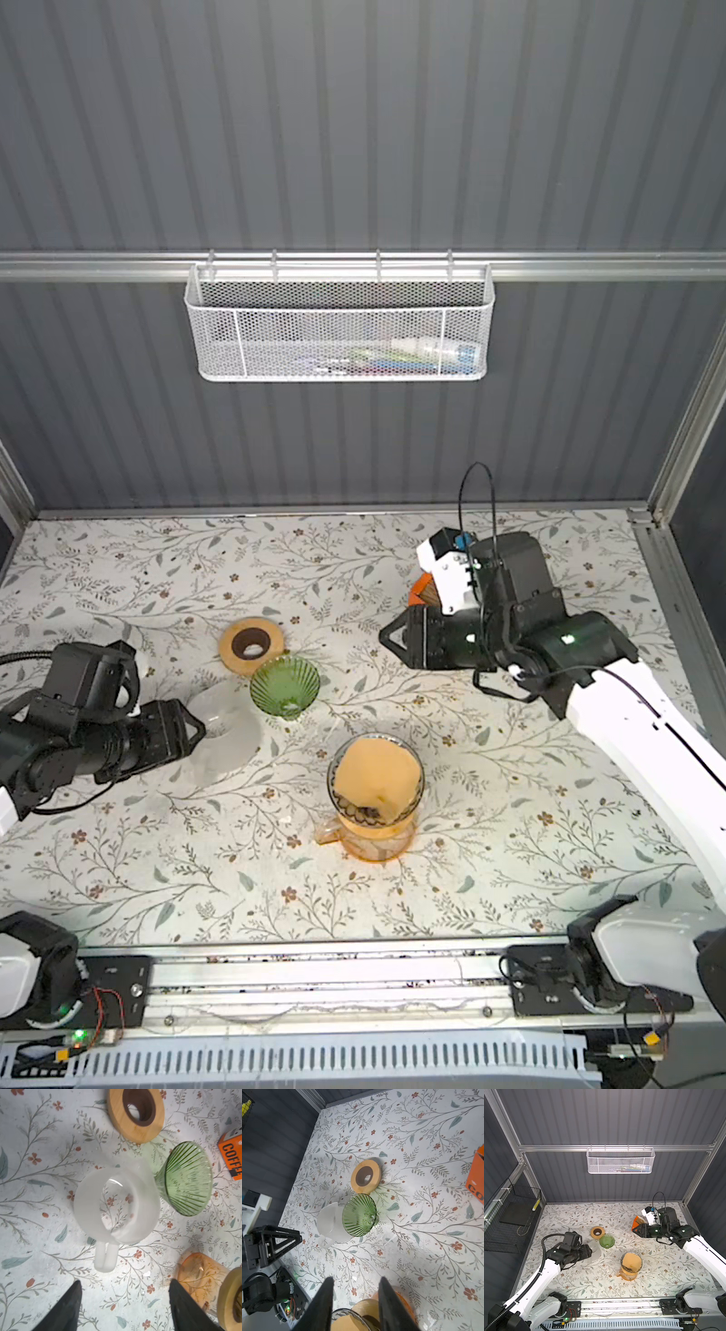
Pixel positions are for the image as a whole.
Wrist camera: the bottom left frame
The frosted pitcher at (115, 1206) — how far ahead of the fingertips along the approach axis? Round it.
~14 cm
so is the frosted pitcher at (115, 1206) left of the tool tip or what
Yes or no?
yes
